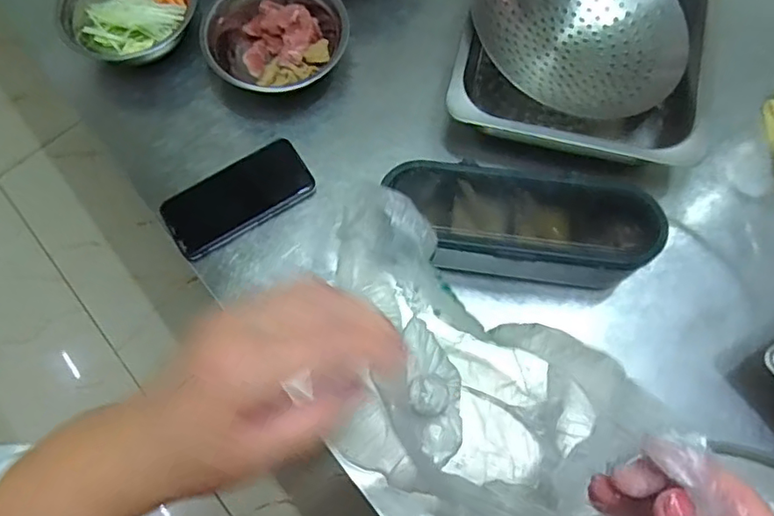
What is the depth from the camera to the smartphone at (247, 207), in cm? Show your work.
Edge pixels: (171, 237), (303, 161)
True span parallel to the image plane ~ 16.9 cm
Span in the image = sqrt((303 - 171)**2 + (237 - 161)**2) = 152 px
Focal length ~ 570 px
Depth = focal length * true span / span in the image = 570 * 16.9 / 152 = 63.4 cm
